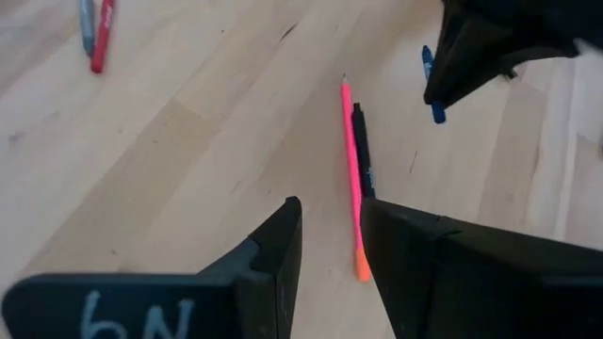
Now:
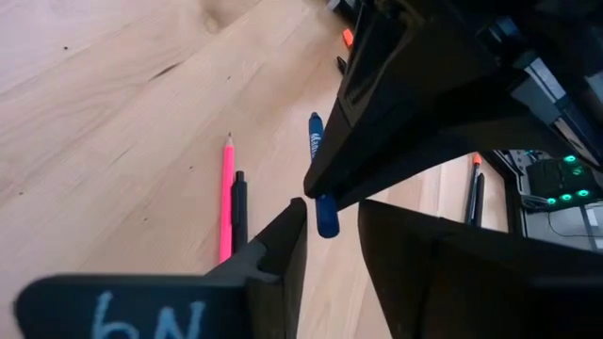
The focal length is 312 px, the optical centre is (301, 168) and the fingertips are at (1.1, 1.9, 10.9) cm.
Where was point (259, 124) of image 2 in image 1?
[368, 62]
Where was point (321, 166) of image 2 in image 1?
[434, 84]
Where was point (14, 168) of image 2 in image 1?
[212, 115]
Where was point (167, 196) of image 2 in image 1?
[304, 128]
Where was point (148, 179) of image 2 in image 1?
[289, 116]
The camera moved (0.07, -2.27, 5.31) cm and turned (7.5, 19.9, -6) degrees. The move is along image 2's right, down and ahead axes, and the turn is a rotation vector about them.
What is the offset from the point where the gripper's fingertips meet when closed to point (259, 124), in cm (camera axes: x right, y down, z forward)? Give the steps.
Same point in image 1: (368, 62)
Lens distortion: small
Corrected for the turn = (368, 62) rotated by (-7.5, -19.9, 6) degrees = (266, 109)
Disparity in y = 109 − 124 = -15 px
Pixels from centre = 109 − 168 = -59 px
Depth = (focal length × move down − pixels from centre × move ahead) / disparity = (312 × (-2.27) − (-59) × 5.31) / (-15) = (-708.24 − (-313.29)) / (-15) = -394.95 / (-15) = 26.3 cm
Right of the camera = (x − centre x) × depth / focal length = (259 − 301) × 26.3 / 312 = -3.5 cm
Down from the camera = (y − centre y) × depth / focal length = (124 − 168) × 26.3 / 312 = -3.7 cm
From the fingertips = (right, down, depth) − fingertips = (-3.5, -3.7, 26.3) − (1.1, 1.9, 10.9) = (-4.6, -5.6, 15.4) cm
If I closed now, would that point be between the fingertips? no
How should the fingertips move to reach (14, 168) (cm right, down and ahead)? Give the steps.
Same point in image 1: (212, 115)
Lens distortion: small
Corrected for the turn = (212, 115) rotated by (-7.5, -19.9, 6) degrees = (84, 134)
Disparity in x = 84 − 14 = 70 px
Pixels from centre = 84 − 301 = -217 px
Depth = (focal length × move right − pixels from centre × move ahead) / disparity = (312 × 0.07 − (-217) × 5.31) / 70 = (21.84 − (-1152.27)) / 70 = 1174.11 / 70 = 16.8 cm
Right of the camera ≈ -15.7 cm
Down from the camera ≈ 0.0 cm
From the fingertips = (right, down, depth) − fingertips = (-15.7, 0.0, 16.8) − (1.1, 1.9, 10.9) = (-16.8, -1.9, 5.9) cm
If I closed now, would that point be between the fingertips? no
